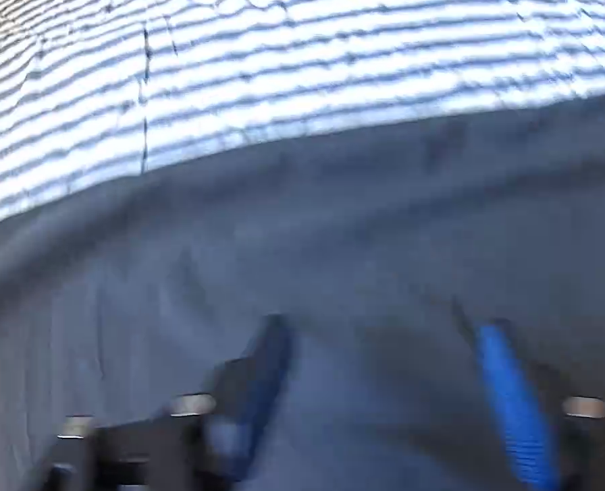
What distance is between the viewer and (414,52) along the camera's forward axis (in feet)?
0.800

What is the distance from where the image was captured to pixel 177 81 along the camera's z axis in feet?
0.821

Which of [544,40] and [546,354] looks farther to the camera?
[544,40]

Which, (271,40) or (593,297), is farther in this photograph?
(271,40)

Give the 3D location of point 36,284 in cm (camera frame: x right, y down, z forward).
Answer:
(-15.7, 2.5, 20.6)

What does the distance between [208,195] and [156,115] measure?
72mm

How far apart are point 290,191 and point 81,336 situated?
0.136 metres

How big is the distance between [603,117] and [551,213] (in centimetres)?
9.8

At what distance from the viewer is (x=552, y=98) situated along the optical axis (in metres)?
0.223

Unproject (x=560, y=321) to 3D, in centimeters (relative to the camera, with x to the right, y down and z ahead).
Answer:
(12.1, 3.9, 16.9)

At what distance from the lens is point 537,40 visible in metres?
0.244

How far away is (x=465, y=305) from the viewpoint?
0.180 m

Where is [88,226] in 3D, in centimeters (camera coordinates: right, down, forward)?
(-12.3, -0.9, 21.6)

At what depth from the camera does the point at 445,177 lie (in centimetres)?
20.8

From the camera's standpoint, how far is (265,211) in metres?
0.209

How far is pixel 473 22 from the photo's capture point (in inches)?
10.00

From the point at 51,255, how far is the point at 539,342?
10.35 inches

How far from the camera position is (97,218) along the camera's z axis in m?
0.217

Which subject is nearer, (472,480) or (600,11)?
(472,480)

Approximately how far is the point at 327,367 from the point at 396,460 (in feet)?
0.167

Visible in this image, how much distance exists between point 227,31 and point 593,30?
29.6 centimetres
